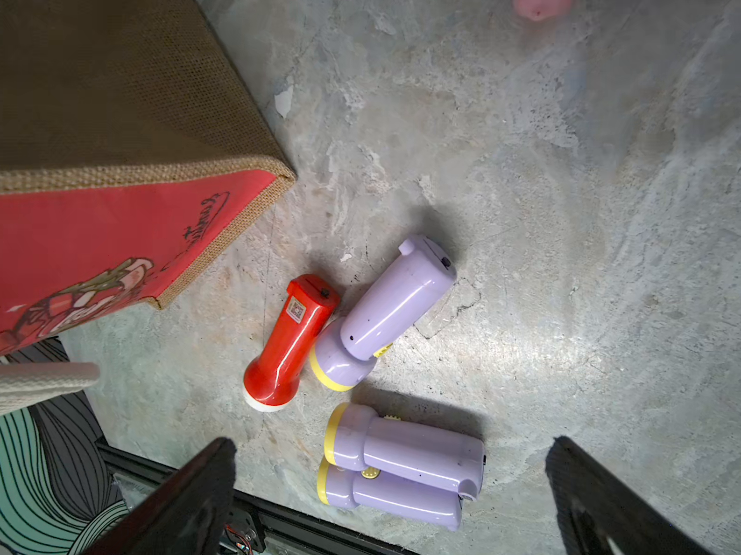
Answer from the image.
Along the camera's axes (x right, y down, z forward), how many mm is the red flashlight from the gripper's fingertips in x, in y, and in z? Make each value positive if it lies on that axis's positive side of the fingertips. (-74, -5, 149)
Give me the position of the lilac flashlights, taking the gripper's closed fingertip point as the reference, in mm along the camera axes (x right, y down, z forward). (5, -37, 100)
